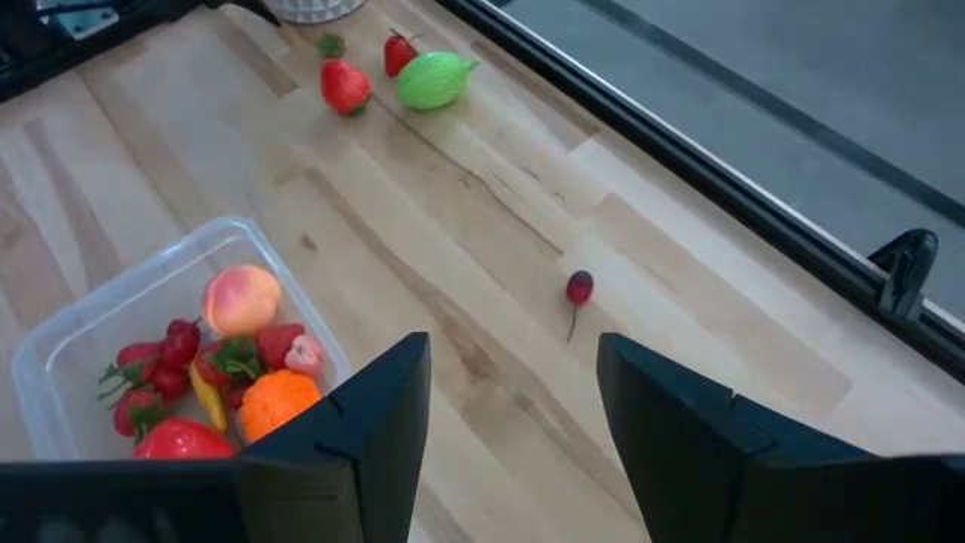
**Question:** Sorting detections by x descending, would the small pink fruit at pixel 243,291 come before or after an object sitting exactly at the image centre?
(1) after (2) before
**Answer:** 1

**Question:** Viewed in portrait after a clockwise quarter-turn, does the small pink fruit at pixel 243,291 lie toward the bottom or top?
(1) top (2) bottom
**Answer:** 1

